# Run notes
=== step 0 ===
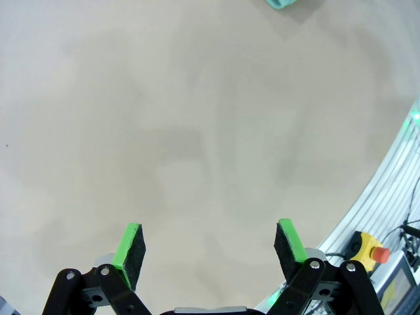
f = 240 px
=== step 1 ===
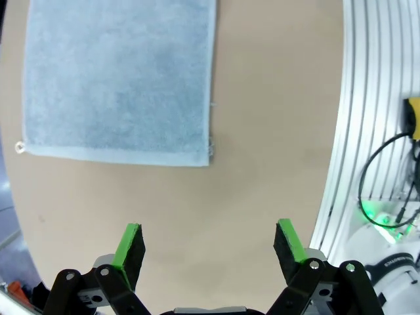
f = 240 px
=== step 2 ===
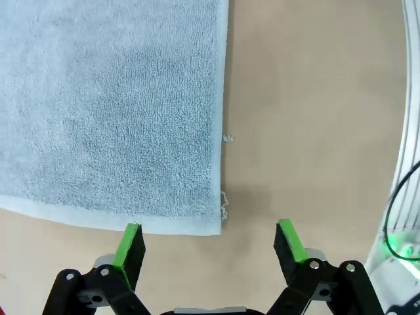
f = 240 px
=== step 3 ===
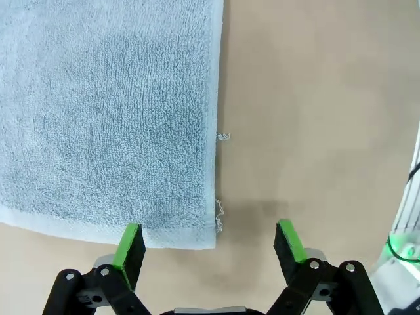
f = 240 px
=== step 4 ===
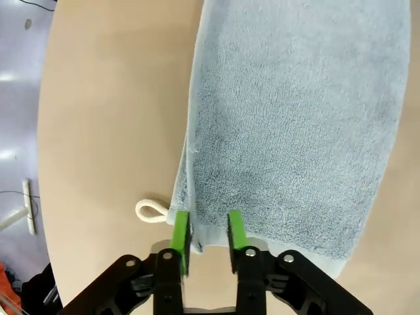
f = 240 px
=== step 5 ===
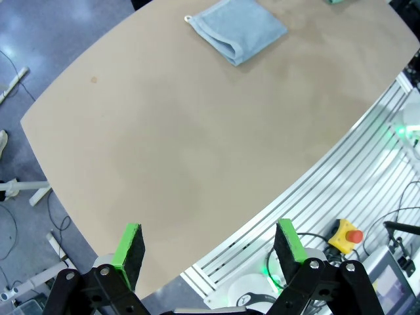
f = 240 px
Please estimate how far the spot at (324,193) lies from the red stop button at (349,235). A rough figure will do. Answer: The direct distance between the spot at (324,193) and the red stop button at (349,235) works out to 0.15 m.
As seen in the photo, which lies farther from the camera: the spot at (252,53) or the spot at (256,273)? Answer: Of the spot at (252,53) and the spot at (256,273), the more distant from the viewpoint is the spot at (256,273).
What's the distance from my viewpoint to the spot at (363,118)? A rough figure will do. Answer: The picture puts the spot at (363,118) at a depth of 0.65 m.
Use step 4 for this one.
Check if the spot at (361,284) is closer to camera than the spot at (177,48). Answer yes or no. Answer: no
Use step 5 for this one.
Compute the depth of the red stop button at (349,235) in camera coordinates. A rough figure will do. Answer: The red stop button at (349,235) is at a depth of 0.55 m.
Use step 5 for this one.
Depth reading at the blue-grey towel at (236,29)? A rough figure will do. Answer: From the lens, the blue-grey towel at (236,29) is about 0.53 m away.
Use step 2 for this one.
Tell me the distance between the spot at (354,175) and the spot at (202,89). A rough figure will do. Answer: The actual distance between the spot at (354,175) and the spot at (202,89) is close to 0.14 m.
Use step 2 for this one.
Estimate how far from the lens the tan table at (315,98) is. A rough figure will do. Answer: Relative to the camera, the tan table at (315,98) sits at a depth of 0.16 m.
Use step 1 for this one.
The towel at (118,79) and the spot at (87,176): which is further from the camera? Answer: Measured from the camera, the farther of the towel at (118,79) and the spot at (87,176) is the spot at (87,176).
